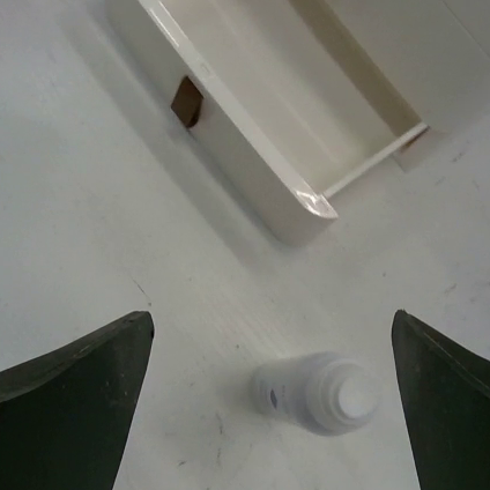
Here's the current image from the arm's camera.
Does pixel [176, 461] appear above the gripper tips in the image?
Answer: no
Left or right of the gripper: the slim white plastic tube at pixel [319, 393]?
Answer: right
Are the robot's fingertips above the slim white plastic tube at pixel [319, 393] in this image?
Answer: yes
